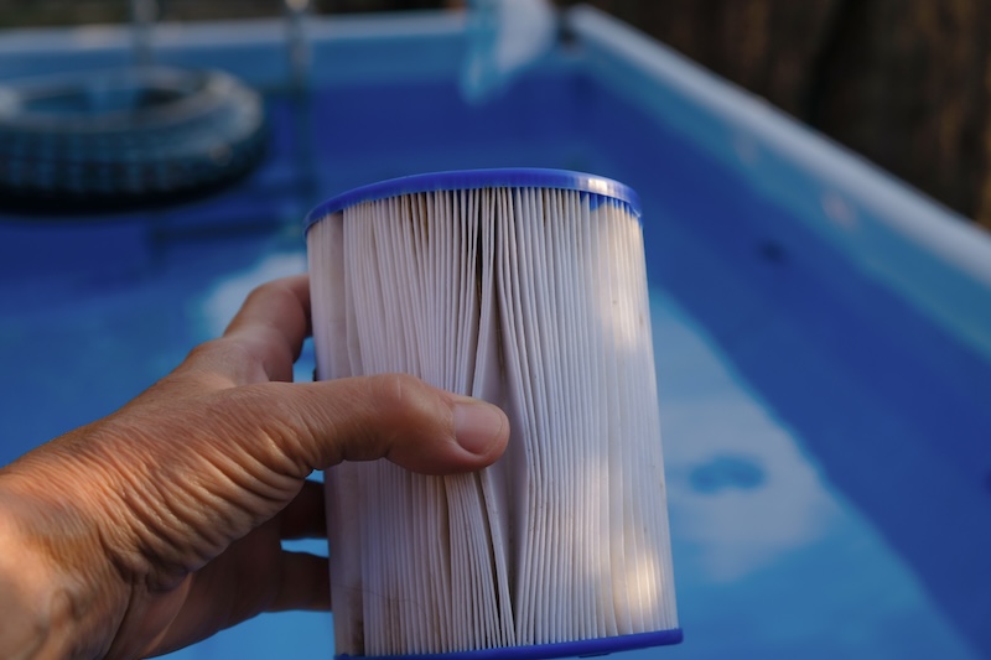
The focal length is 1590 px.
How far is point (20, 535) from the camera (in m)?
0.43
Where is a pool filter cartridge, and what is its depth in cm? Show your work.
Location: (559, 391)
Edge pixels: (473, 172), (525, 655)
Span in pixels = sqrt((525 - 473)^2 + (655 - 172)^2) = 486 px
Actual span ≈ 14.1 cm
Depth = focal length * actual span / span in pixels = 1590 * 14.1 / 486 = 46.1 cm
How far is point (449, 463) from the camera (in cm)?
45.3
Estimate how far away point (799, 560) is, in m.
0.67
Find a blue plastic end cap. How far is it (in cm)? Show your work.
Location: (481, 182)
Edge pixels: (307, 214), (629, 187)
Span in pixels = sqrt((629 - 307)^2 + (214 - 187)^2) = 323 px
Actual span ≈ 9.2 cm
Depth = focal length * actual span / span in pixels = 1590 * 9.2 / 323 = 45.3 cm
